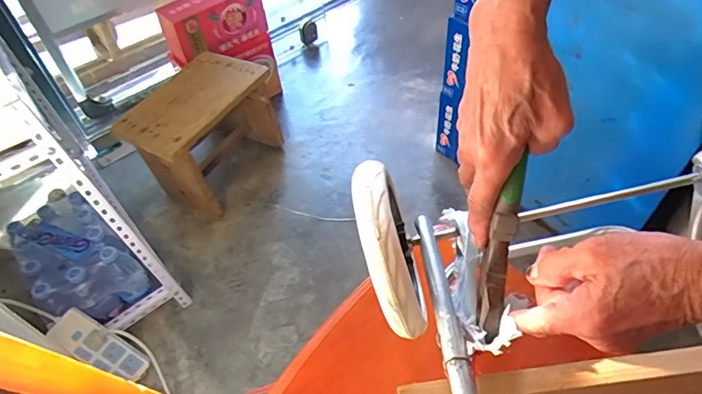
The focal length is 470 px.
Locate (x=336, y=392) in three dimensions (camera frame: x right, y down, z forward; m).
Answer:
(-0.016, 0.210, 0.506)

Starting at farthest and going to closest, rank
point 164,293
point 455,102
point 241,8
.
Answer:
point 241,8, point 455,102, point 164,293

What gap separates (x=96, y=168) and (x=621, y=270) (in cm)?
141.3

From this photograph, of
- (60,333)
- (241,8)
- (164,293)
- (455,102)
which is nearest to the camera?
(60,333)

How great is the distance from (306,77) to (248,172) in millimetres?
426

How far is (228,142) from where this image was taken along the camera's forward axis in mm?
1318

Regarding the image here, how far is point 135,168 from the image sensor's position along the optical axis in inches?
53.30

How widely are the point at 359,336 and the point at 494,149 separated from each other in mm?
320

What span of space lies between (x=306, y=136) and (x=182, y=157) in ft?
1.556

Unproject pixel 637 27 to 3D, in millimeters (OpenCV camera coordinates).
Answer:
(429, -253, 706)

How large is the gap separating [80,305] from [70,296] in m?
0.030

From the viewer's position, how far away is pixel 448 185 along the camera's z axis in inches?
49.66

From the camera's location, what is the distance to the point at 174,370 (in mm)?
981

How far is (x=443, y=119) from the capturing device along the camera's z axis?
4.005 feet

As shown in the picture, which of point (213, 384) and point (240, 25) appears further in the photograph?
point (240, 25)

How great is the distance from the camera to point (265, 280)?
3.597ft

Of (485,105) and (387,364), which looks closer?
(485,105)

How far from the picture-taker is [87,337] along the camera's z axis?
0.914m

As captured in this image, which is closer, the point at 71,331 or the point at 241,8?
the point at 71,331

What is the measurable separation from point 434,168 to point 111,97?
1.058 metres

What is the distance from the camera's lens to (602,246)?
11.08 inches

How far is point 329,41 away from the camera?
168.7 centimetres

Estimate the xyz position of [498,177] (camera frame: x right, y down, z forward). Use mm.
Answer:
(97, -13, 310)
